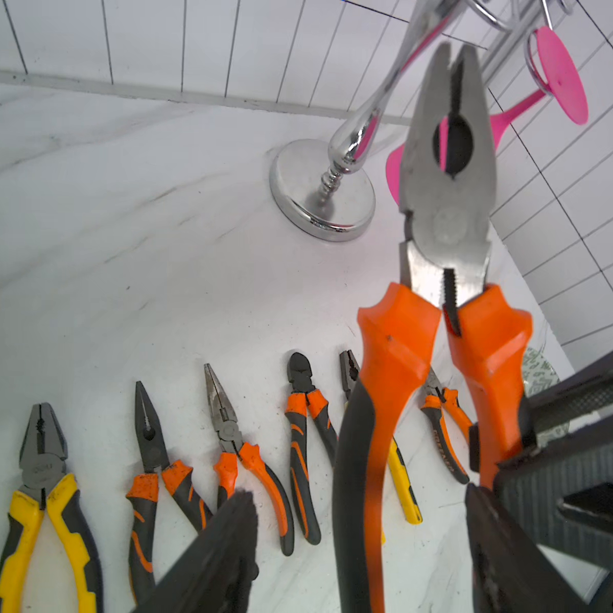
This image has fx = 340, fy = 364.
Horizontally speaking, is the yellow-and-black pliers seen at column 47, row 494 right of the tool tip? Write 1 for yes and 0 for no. 0
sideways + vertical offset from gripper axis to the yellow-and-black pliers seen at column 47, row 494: 20.6 cm left, 12.2 cm down
